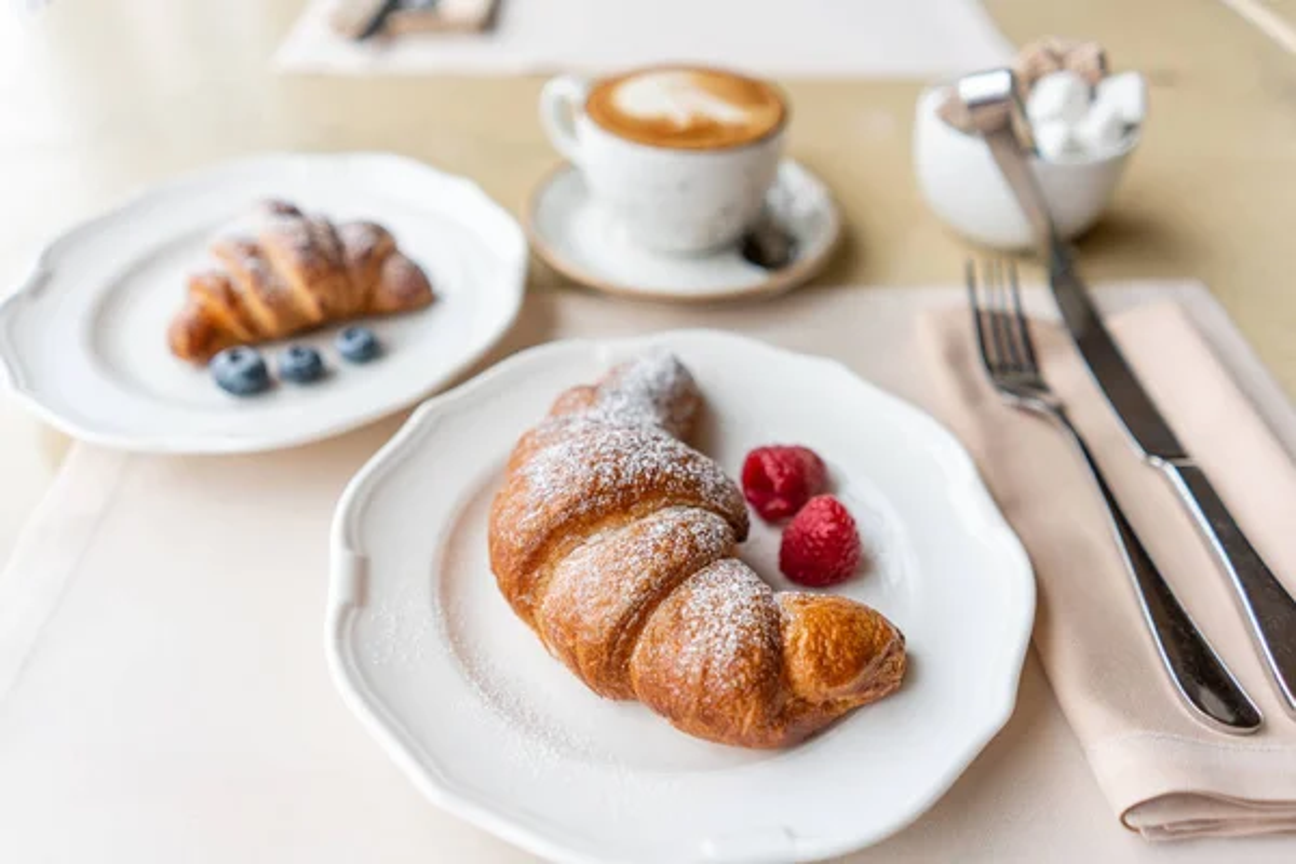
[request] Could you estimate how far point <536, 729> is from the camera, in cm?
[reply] 47.9 centimeters
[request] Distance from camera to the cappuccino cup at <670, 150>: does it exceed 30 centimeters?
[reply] yes
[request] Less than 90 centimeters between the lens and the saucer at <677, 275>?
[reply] yes
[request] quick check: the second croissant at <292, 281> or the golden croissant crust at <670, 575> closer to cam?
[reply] the golden croissant crust
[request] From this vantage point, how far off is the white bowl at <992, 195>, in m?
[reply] 0.687 meters
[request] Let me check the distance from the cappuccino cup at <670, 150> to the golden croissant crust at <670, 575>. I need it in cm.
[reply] 23.4 centimeters
